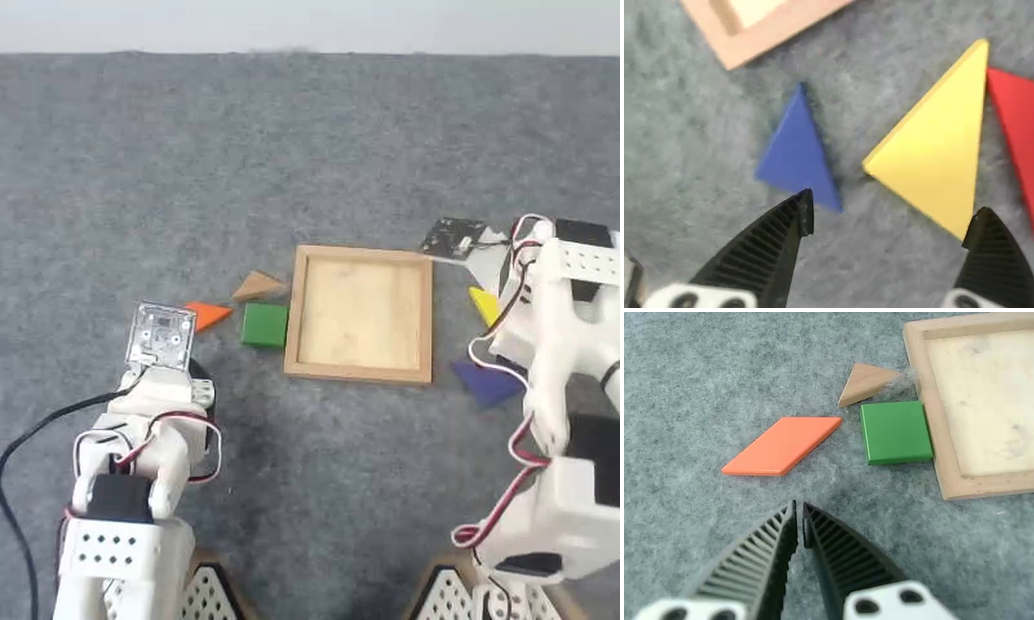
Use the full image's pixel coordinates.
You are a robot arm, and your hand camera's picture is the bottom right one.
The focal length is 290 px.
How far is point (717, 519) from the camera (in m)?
0.15
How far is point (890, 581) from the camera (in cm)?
8.1
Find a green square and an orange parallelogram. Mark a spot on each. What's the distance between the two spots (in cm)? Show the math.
Green square: pixel (896, 431), depth ≈ 15.4 cm
Orange parallelogram: pixel (782, 446), depth ≈ 15.7 cm
Difference across the image ≈ 6.1 cm
Depth difference = 15.7 - 15.4 = 0.3 cm
Straight-line distance = √(difference across the image² + depth difference²) = √(6.1² + 0.3²) = 6.1 cm
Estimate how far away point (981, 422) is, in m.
0.16
